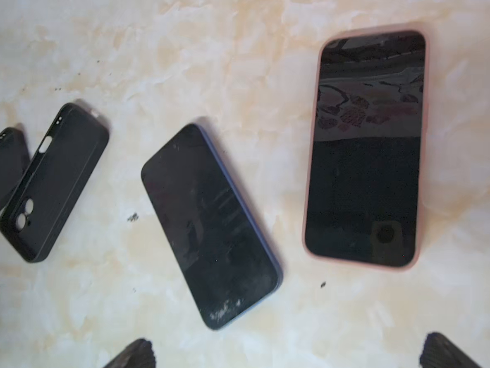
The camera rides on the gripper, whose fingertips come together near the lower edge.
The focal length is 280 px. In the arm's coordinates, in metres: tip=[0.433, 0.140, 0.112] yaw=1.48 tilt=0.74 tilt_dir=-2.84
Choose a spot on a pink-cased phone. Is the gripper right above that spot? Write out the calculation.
Pink-cased phone: at (418, 27)
Spot straight below the gripper: (332, 303)
Gap right in the picture ≈ 0.068 m
Gap up in the picture ≈ 0.177 m
Picture right, in the arm's axes = (cos(yaw), sin(yaw)) = (cos(1.48), sin(1.48)) = (0.091, 0.996)
Picture up, in the arm's axes = (-sin(yaw), cos(yaw)) = (-0.996, 0.091)
Move = gap right · picture right + gap up · picture up = 0.068 · (0.091, 0.996) + 0.177 · (-0.996, 0.091) = (-0.170, 0.084) m
Target = tip + move = (0.433, 0.140) + (-0.170, 0.084) = (0.263, 0.224) m
Length of the move = √((-0.170)² + 0.084²) = 0.190 m
Lined up (within 0.02 m)? 0.190 ≥ 0.02, so no
